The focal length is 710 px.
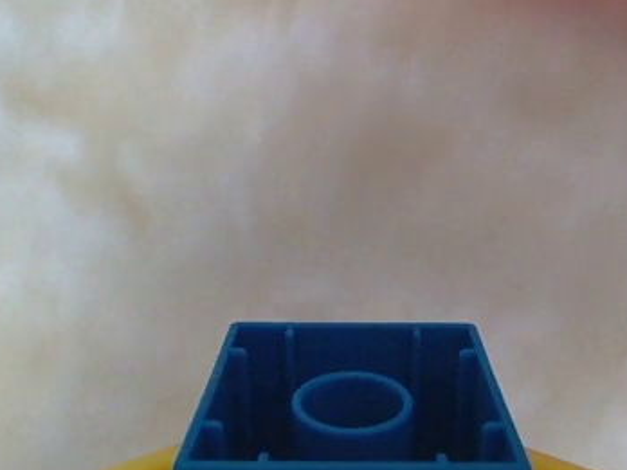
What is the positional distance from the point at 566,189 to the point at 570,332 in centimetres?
3.8

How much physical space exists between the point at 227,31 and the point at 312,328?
0.117 metres

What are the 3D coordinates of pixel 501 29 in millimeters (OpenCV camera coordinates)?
(52, -56, 191)

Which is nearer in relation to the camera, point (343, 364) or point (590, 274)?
point (343, 364)

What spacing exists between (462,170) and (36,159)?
0.110 m

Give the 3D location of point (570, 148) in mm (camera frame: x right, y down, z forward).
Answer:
(70, -24, 189)

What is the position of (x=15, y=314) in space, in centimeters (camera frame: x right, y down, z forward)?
(-7.4, 2.0, 17.9)

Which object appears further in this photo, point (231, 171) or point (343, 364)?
point (231, 171)

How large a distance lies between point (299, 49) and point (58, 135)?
2.60 inches

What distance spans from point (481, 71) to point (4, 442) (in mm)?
154

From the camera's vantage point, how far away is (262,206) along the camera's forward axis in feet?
0.604

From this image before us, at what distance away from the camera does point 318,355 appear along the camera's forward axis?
0.309ft

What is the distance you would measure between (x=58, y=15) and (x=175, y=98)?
3.7cm

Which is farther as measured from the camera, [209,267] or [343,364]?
[209,267]

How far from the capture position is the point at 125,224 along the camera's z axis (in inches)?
7.17

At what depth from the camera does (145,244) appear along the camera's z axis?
0.182 metres

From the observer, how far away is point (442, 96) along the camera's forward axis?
0.619 feet

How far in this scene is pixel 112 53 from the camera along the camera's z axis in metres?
0.186

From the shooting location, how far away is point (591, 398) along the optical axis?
0.602 feet

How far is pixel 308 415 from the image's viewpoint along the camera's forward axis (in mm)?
87

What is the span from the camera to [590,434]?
0.183 meters
